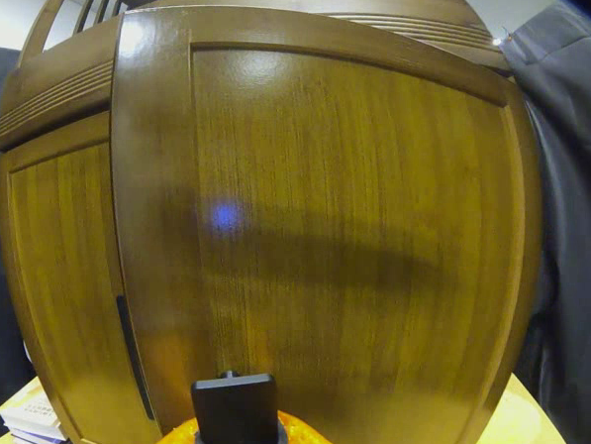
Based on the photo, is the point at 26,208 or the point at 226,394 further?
the point at 26,208

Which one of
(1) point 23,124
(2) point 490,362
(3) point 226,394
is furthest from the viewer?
(1) point 23,124

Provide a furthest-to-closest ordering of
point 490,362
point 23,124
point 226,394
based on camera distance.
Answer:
point 23,124
point 490,362
point 226,394

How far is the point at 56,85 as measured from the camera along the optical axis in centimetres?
24.7

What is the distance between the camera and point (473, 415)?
21.0 centimetres

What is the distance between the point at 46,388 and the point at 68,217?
0.997 feet

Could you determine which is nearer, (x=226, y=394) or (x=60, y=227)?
(x=226, y=394)

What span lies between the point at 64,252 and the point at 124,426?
0.841 feet

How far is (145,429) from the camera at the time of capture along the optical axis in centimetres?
26.4

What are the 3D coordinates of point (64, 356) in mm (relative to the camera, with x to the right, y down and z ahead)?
(-275, 171, 273)

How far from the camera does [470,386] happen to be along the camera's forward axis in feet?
0.687

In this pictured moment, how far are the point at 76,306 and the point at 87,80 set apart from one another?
271mm

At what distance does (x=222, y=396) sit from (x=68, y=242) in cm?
26.1

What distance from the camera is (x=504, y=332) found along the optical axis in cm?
20.3

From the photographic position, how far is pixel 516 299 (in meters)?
0.200

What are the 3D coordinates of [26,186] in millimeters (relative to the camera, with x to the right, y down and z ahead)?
(-294, -65, 262)

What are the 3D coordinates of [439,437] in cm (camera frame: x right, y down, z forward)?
(15.1, 21.8, 21.5)

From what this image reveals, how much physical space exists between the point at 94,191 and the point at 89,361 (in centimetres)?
21.5

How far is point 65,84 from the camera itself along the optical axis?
24.6 cm

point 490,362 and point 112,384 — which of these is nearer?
point 490,362

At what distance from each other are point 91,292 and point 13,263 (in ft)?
0.462

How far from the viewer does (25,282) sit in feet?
0.893

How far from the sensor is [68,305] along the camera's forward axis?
26.4 centimetres
